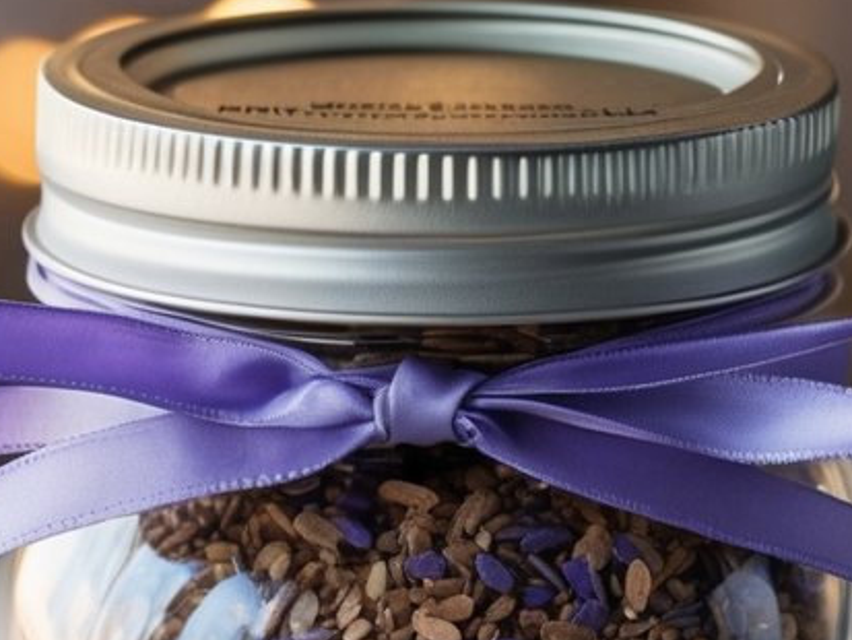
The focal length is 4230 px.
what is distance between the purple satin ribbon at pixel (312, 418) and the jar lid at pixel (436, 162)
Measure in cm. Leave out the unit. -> 3.0
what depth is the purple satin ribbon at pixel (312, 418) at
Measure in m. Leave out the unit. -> 0.439
